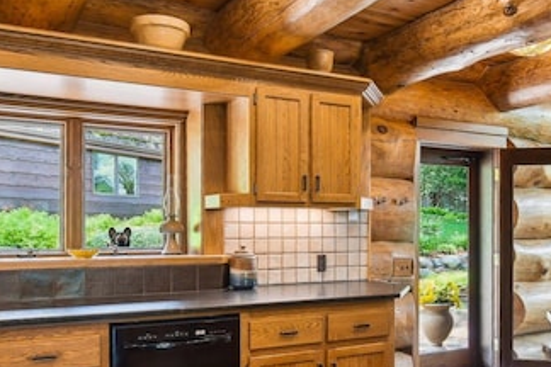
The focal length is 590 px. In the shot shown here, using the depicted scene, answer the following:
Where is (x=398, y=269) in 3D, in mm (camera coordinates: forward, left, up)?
(4451, -958, -667)

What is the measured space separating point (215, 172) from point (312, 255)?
848mm

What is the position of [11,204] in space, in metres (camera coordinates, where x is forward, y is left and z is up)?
(3.33, 1.45, -0.13)

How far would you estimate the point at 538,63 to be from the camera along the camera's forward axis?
4609 millimetres

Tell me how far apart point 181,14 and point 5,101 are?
3.71 ft

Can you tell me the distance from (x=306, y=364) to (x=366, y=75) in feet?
7.24

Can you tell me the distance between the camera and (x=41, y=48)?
3.01 meters

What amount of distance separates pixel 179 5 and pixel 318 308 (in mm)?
2011

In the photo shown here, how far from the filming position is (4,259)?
3172 mm

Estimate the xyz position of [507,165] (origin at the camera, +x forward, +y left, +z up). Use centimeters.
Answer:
(500, -201, 15)

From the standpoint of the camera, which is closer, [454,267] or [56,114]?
[56,114]

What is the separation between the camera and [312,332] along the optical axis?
9.94 feet

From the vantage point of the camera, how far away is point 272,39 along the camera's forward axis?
347cm

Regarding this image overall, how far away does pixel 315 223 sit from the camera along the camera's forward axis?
3.91 metres

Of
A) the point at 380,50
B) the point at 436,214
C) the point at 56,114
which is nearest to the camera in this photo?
the point at 56,114

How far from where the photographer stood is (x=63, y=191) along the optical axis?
11.4 ft

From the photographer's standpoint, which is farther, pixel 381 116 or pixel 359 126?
pixel 381 116

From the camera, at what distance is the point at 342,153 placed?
367 centimetres

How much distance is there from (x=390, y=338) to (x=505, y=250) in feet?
7.27

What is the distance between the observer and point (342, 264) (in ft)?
13.1

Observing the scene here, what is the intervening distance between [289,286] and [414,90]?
197 cm

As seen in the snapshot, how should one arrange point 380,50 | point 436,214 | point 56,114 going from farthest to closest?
point 436,214, point 380,50, point 56,114

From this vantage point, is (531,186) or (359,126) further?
(531,186)
